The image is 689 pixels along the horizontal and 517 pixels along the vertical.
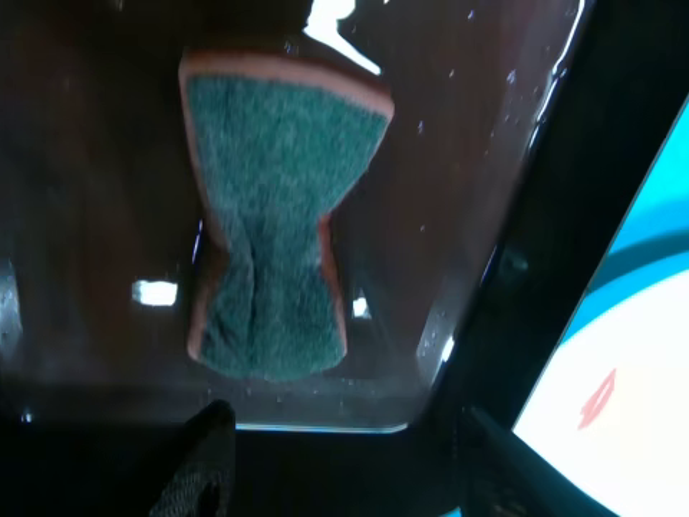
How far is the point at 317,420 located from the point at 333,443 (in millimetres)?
14

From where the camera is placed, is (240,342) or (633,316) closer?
(240,342)

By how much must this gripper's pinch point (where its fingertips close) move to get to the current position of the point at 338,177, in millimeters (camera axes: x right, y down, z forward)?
(-1, -55, 26)

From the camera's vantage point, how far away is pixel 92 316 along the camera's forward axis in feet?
0.515

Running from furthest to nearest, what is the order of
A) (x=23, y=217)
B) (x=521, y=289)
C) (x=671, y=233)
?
(x=671, y=233)
(x=521, y=289)
(x=23, y=217)

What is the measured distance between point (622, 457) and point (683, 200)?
0.470ft

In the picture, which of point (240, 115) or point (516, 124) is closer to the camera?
point (240, 115)

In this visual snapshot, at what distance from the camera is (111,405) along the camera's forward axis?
177 millimetres

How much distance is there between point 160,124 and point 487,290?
0.124 metres

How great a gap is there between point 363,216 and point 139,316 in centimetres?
8.4

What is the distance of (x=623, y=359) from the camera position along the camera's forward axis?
20.3cm

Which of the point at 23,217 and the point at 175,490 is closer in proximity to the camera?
the point at 175,490

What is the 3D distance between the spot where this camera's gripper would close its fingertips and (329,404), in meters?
0.101

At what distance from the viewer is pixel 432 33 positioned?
0.424ft

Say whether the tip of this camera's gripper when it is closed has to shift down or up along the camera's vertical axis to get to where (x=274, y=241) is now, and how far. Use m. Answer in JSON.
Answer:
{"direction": "up", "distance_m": 0.038}

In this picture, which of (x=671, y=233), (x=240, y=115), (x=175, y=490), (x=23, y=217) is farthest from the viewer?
(x=671, y=233)

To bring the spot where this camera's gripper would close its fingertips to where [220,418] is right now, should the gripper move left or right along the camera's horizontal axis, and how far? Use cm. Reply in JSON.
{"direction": "left", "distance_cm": 2.2}

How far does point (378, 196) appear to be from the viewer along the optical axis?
0.495ft

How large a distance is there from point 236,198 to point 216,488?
0.069 m

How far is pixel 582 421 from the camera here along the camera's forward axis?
22.0 centimetres

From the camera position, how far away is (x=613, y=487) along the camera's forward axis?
25.5cm

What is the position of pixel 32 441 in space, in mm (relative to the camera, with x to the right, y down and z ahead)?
(-119, 70, 176)

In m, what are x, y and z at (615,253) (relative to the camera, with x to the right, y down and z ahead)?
(0.105, -0.002, 0.180)

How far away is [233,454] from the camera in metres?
0.095

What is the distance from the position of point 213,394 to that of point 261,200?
9.6 cm

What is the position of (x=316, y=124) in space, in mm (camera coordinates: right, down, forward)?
(-7, -32, 111)

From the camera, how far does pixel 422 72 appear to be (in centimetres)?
13.4
